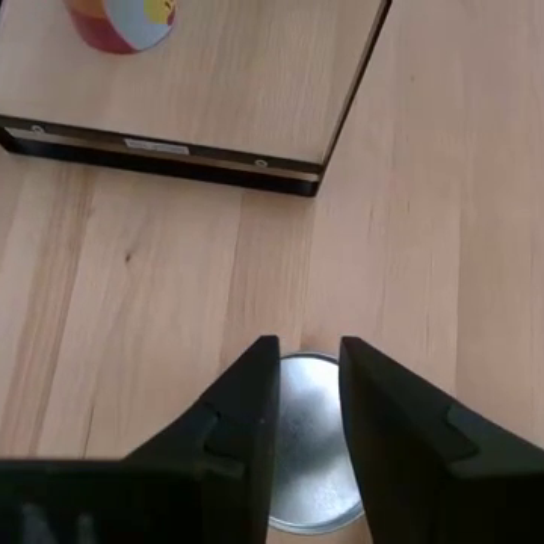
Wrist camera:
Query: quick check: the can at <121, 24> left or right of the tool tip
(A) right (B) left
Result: B
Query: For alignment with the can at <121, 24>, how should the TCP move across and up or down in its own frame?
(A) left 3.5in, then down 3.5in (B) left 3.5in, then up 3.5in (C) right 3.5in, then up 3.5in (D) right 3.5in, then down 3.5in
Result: B
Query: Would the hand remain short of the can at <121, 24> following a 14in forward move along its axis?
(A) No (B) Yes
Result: A
